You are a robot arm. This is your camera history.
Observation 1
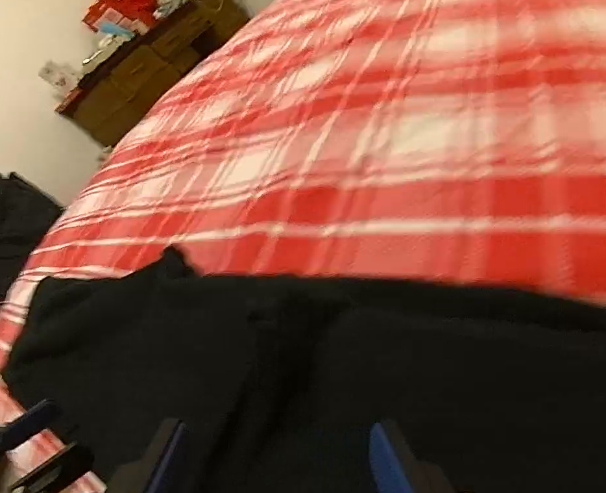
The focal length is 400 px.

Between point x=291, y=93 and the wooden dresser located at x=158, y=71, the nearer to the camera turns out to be point x=291, y=93.
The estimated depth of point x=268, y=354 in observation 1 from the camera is 18 centimeters.
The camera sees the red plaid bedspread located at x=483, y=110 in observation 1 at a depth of 24 centimeters.
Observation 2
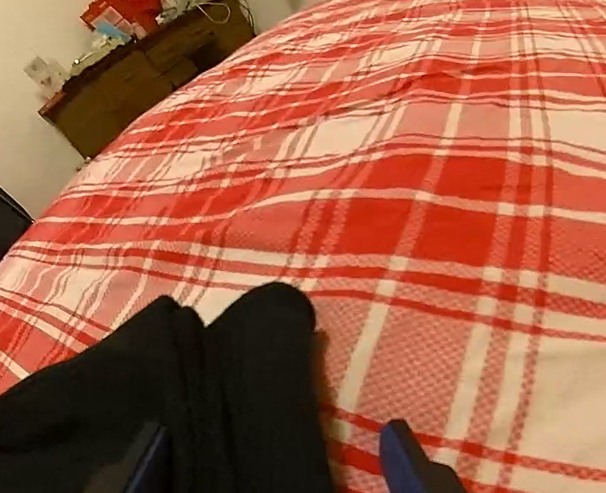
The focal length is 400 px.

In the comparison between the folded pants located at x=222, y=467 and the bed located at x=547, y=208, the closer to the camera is the folded pants.
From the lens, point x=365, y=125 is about 27 centimeters away.
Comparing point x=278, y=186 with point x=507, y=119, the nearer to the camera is point x=507, y=119.
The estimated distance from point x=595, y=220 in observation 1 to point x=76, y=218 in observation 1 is 63 centimeters.
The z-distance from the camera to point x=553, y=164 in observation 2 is 17 centimeters.
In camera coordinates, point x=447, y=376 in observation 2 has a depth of 12 centimeters.
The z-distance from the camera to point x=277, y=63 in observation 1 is 56 centimeters.
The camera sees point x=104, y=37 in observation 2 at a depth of 176 centimeters.
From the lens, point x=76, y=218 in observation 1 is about 55 centimeters away.
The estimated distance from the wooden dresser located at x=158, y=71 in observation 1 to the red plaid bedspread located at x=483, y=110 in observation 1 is 204 centimeters.
